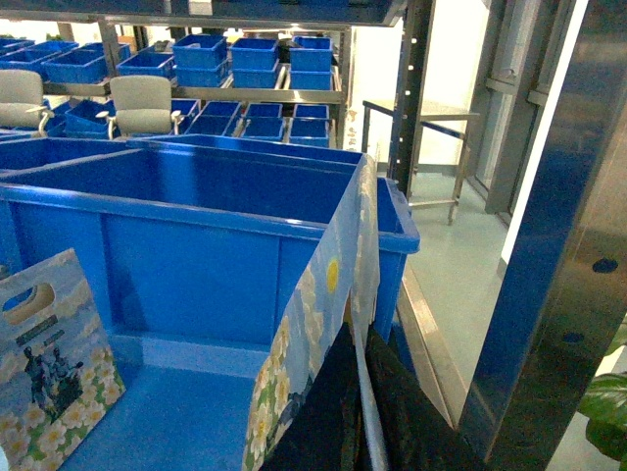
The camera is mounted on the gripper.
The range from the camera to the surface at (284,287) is 0.41 m.
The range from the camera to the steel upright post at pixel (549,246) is 0.22 m.
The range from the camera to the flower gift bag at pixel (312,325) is 0.13 m.
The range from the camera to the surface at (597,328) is 0.23 m.
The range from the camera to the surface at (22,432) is 0.29 m.
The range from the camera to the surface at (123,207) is 0.39 m.
